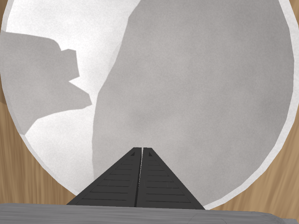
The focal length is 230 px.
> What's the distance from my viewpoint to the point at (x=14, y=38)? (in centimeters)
Its depth is about 11.9 cm.
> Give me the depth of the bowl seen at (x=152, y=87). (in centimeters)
The camera is 14.8 cm from the bowl seen at (x=152, y=87).
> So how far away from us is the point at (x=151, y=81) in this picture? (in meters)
Estimated at 0.147 m.
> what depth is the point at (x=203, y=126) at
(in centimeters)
Roughly 14.0 cm from the viewpoint.
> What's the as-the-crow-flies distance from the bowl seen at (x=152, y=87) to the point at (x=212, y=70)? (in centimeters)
3.8 cm
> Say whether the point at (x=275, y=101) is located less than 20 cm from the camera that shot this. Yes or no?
Yes.
